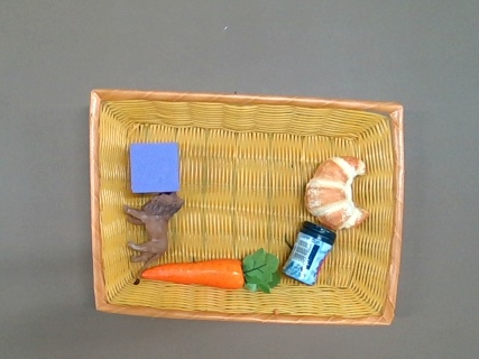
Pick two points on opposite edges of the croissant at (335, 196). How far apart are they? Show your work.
Actual span ≈ 9.4 cm
Opposite edges: (333, 157), (338, 228)
Span in the image = √((338 − 333)² + (228 − 157)²) = 71 px
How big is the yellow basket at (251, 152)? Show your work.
Actual span ≈ 39.5 cm
Opposite edges: (90, 202), (402, 214)
Span in the image = √((402 − 90)² + (214 − 202)²) = 312 px
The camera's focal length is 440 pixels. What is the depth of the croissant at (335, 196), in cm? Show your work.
Depth = focal length × actual span ÷ span in the image = 440 × 9.4 ÷ 71 = 58.3 cm
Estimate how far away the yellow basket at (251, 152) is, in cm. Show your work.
Depth = focal length × actual span ÷ span in the image = 440 × 39.5 ÷ 312 = 55.7 cm
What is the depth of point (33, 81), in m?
0.59
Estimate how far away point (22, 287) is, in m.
0.62
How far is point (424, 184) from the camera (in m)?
0.61
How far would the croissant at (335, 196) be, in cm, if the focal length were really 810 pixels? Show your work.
Depth = focal length × actual span ÷ span in the image = 810 × 9.4 ÷ 71 = 107.2 cm
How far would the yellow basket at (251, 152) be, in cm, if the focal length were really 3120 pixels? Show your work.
Depth = focal length × actual span ÷ span in the image = 3120 × 39.5 ÷ 312 = 395.0 cm
